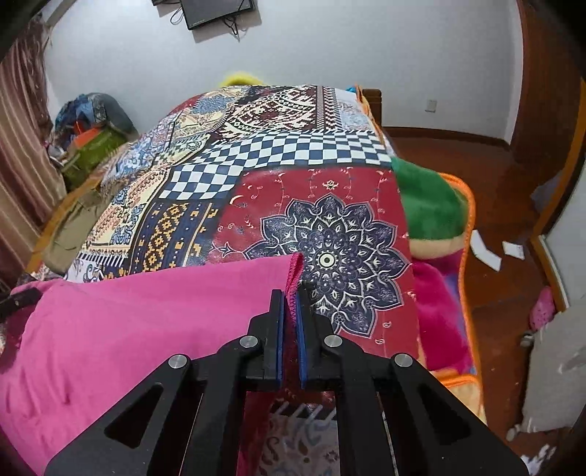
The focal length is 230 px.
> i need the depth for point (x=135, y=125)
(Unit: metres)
1.25 metres.
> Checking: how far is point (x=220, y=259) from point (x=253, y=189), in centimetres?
8 centimetres.
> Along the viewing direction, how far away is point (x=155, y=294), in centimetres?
14 centimetres.
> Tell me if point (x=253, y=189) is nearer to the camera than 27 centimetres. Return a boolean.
True
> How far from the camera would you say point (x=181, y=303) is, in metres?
0.13 metres.
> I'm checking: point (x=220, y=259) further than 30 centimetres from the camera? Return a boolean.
False
